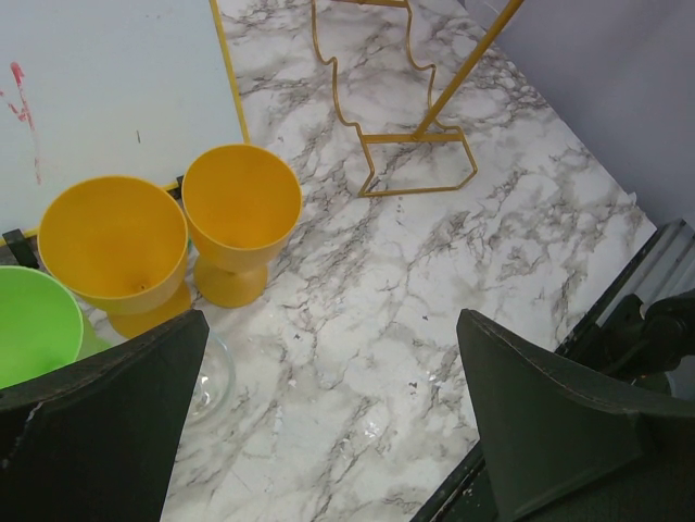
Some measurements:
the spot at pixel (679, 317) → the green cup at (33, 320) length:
59.5 cm
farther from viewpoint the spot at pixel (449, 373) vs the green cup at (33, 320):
the spot at pixel (449, 373)
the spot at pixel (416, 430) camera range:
44.8 cm
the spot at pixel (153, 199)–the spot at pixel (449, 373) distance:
35.5 cm
